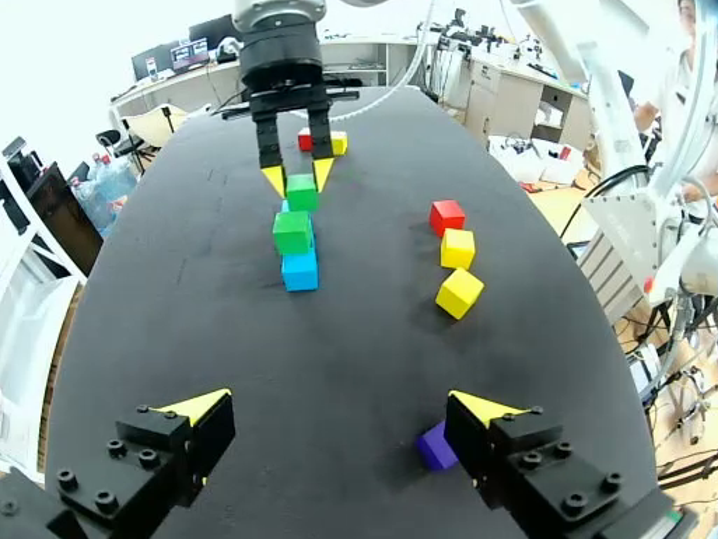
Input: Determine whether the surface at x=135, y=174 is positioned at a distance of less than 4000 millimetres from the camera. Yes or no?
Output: yes
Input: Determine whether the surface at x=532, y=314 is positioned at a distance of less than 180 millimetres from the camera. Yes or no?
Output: no
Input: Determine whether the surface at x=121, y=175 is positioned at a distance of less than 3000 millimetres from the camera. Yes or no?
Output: yes
